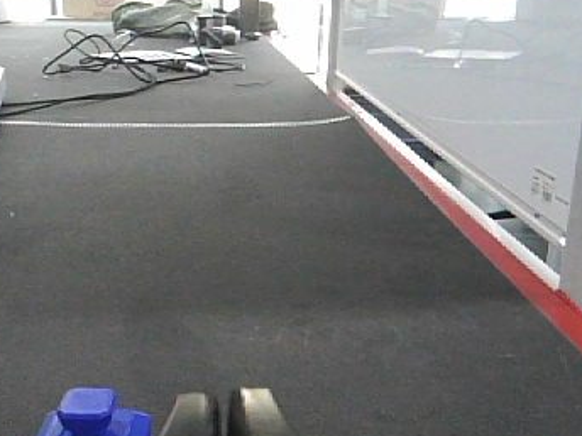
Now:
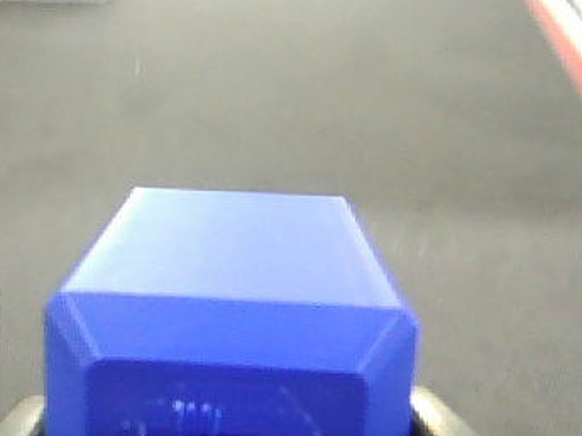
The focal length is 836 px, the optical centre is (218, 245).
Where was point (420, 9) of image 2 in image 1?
[285, 158]
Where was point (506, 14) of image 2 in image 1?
[364, 158]
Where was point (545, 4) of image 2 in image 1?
[398, 150]
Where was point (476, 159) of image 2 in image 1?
[350, 266]
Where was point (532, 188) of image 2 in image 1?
[406, 284]
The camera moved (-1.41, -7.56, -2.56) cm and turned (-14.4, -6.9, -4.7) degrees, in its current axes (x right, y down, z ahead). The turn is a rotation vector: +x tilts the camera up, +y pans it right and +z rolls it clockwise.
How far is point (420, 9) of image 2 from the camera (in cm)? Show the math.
Match in image 1: (285, 158)
Lens distortion: small
Corrected for the turn = (285, 158) rotated by (14.4, 6.9, 4.7) degrees = (412, -58)
Disparity in y = -58 − 9 = -67 px
Pixels from centre = -58 − 245 = -303 px
Depth = (focal length × move down − pixels from centre × move ahead) ÷ disparity = (836 × (-7.56) − (-303) × (-2.56)) ÷ (-67) = (-6320.16 − 775.68) ÷ (-67) = -7095.84 ÷ (-67) = 105.9 cm
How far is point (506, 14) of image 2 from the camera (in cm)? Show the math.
Match in image 1: (364, 158)
Lens distortion: small
Corrected for the turn = (364, 158) rotated by (14.4, 6.9, 4.7) degrees = (500, -53)
Disparity in y = -53 − 14 = -67 px
Pixels from centre = -53 − 245 = -298 px
Depth = (focal length × move down − pixels from centre × move ahead) ÷ disparity = (836 × (-7.56) − (-298) × (-2.56)) ÷ (-67) = (-6320.16 − 762.88) ÷ (-67) = -7083.04 ÷ (-67) = 105.7 cm
